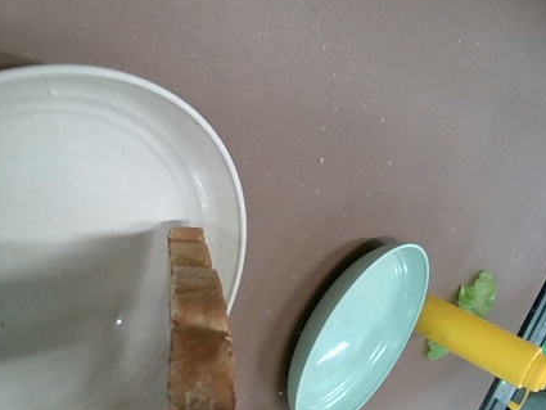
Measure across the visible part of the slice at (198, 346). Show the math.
Real size ≈ 1.6 cm
Endpoints: (171, 346), (231, 346)
Size in the image = 231 - 171 = 60 px
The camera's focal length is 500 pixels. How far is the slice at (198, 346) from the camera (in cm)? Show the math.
Distance = focal length * real size / size in the image = 500 * 1.6 / 60 = 13.3 cm
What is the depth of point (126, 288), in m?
0.244
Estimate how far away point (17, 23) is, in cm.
17.0
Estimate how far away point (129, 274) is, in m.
0.241
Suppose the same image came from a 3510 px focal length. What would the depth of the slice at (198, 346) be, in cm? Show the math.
Distance = focal length * real size / size in the image = 3510 * 1.6 / 60 = 93.6 cm
